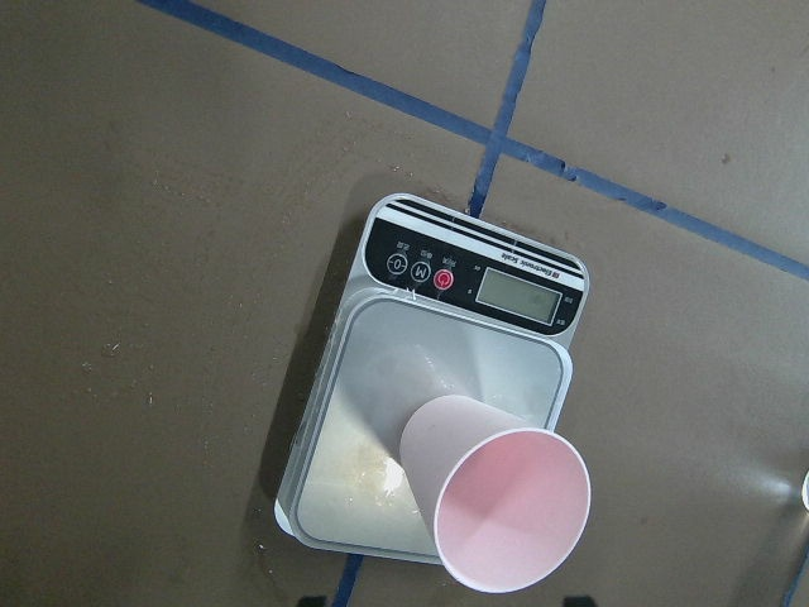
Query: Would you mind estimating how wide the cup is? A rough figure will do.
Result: 3 in
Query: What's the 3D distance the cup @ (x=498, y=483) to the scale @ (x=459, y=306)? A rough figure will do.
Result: 4 in
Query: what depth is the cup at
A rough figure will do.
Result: 12 in
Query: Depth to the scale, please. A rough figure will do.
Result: 14 in
